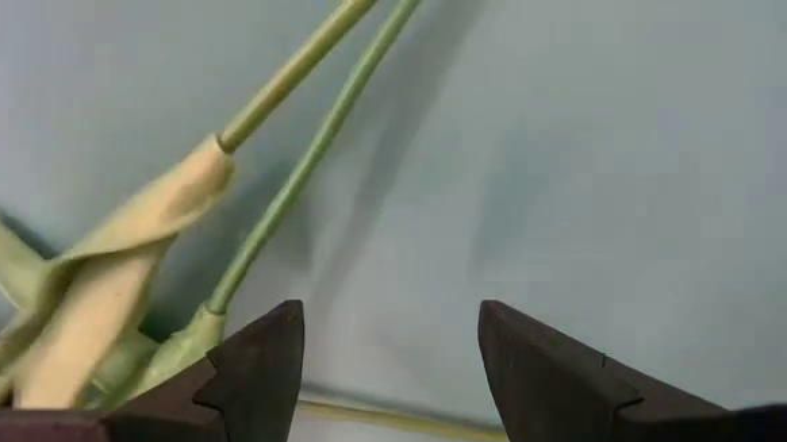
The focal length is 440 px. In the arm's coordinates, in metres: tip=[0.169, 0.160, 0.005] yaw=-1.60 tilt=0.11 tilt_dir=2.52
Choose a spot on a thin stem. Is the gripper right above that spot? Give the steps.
Thin stem: pixel (384, 419)
Going straight down, the gripper lands at: (396, 290)
Gap right in the image ≈ -0.003 m
Gap up in the image ≈ -0.049 m
Image right, in the arm's axes = (cos(yaw), sin(yaw)) = (cos(-1.60), sin(-1.60)) = (-0.029, -1.000)
Image up, in the arm's axes = (-sin(yaw), cos(yaw)) = (1.000, -0.029)
Move = gap right * image right + gap up * image up = -0.003 * (-0.029, -1.000) + (-0.049) * (1.000, -0.029) = (-0.049, 0.004) m
Target = tip + move = (0.169, 0.160) + (-0.049, 0.004) = (0.120, 0.164) m
Distance to move = sqrt((-0.049)^2 + 0.004^2) = 0.049 m
Lined up (within 0.02 m)? 0.049 >= 0.02, so no
